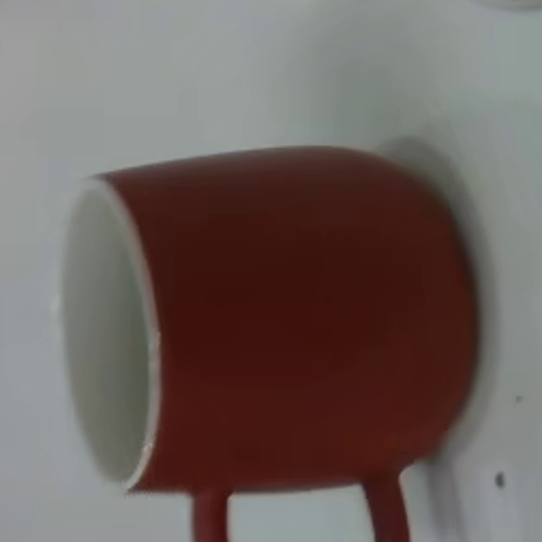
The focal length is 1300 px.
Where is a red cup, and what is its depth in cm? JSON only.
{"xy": [268, 305], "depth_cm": 30.2}
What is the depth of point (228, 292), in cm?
29.8
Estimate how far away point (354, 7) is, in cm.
38.1
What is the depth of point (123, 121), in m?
0.562
